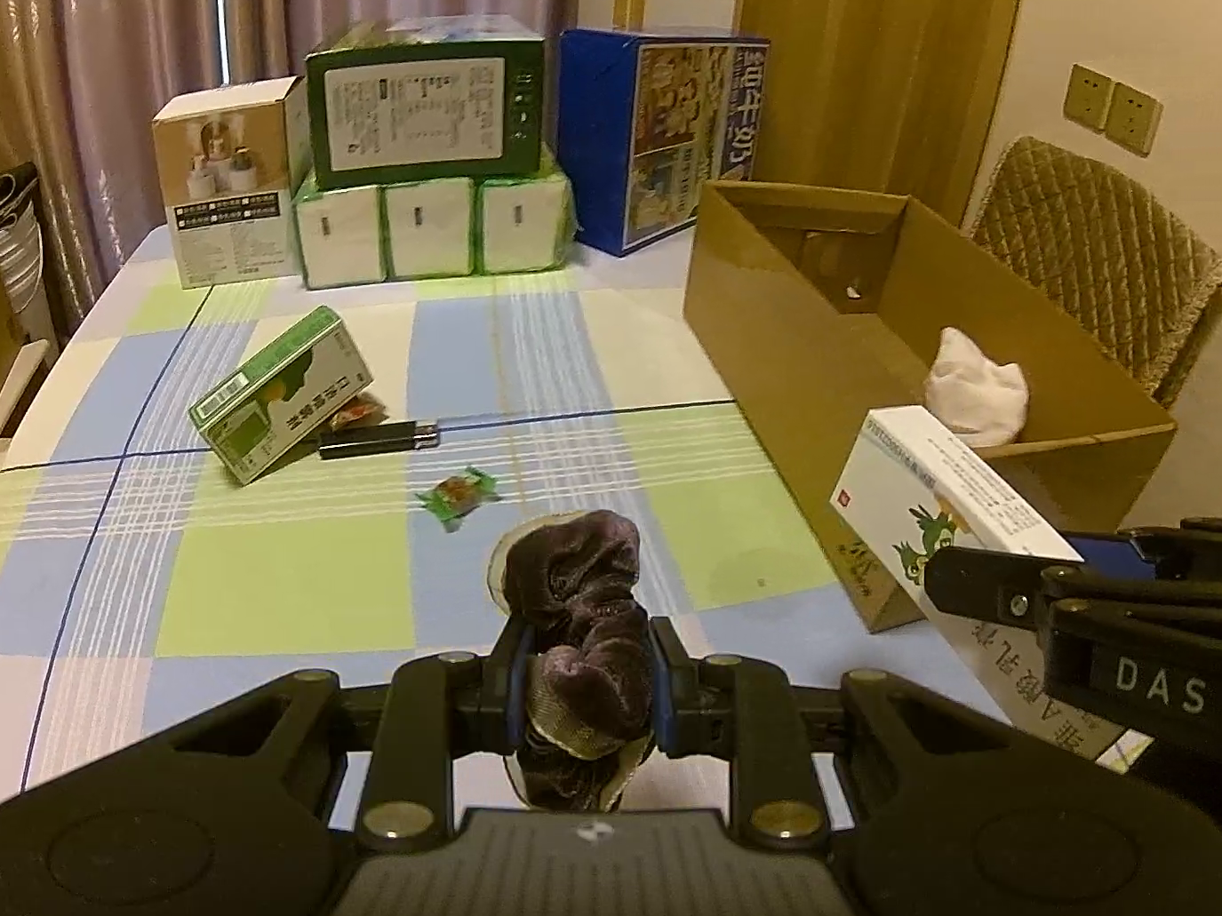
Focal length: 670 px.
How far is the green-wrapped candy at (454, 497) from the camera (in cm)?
39.8
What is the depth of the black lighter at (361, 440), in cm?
45.0
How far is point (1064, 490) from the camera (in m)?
0.291
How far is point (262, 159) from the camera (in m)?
0.502
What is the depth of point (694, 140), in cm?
64.8
